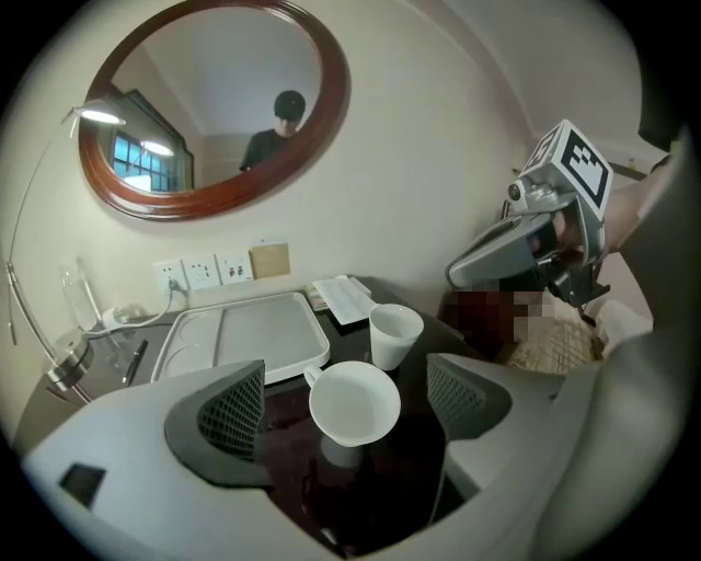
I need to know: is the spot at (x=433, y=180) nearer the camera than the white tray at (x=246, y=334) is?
no
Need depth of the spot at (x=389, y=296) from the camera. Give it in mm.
about 494 millimeters
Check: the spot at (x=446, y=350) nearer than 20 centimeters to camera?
no
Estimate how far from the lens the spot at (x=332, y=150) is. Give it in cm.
about 40.7 centimeters
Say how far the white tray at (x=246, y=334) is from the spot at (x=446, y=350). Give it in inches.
about 16.3 inches
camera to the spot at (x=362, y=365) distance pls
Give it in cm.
about 16.8 centimeters
